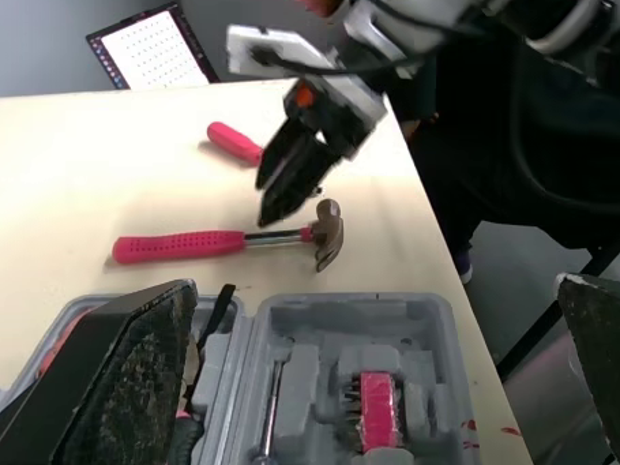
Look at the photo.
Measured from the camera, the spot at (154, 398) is 0.079 m away.
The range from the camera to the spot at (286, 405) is 0.273 m.
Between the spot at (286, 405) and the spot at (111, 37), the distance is 0.939 m.
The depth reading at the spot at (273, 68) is 0.330 m.
